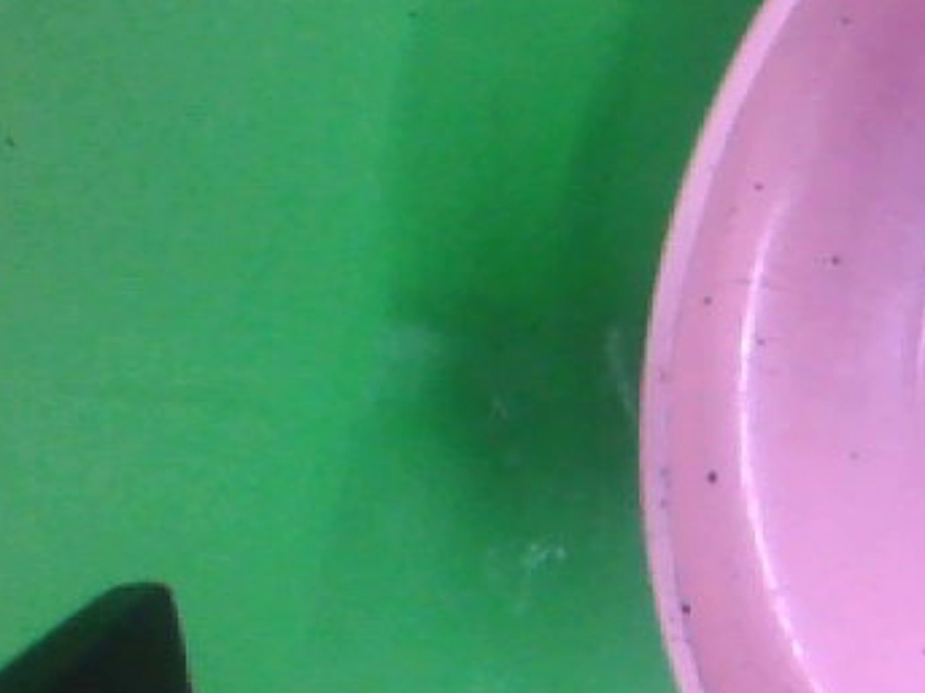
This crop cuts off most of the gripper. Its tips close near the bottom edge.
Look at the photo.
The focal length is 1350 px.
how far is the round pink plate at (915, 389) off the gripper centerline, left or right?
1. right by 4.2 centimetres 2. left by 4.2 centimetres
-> 1.
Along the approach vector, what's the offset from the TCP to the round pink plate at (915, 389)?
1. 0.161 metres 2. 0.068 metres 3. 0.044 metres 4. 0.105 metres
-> 2.
